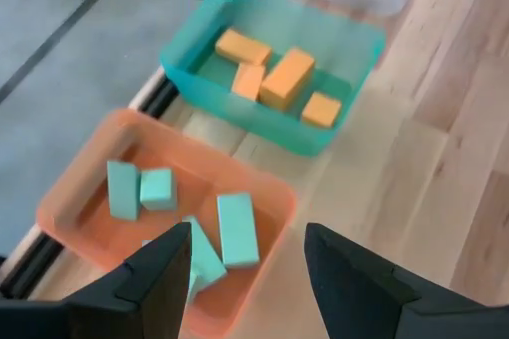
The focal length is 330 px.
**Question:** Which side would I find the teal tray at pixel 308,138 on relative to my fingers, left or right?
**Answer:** Right

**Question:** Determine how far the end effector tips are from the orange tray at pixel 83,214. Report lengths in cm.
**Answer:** 25.6 cm

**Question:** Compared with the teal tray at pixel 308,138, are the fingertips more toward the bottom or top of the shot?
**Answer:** Bottom

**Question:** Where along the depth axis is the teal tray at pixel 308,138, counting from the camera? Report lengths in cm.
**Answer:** 28.5 cm

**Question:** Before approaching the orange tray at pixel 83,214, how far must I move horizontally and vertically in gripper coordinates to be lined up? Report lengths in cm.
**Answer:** Left by 14.9 cm, down by 8.2 cm

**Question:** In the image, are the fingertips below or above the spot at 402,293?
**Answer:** Above

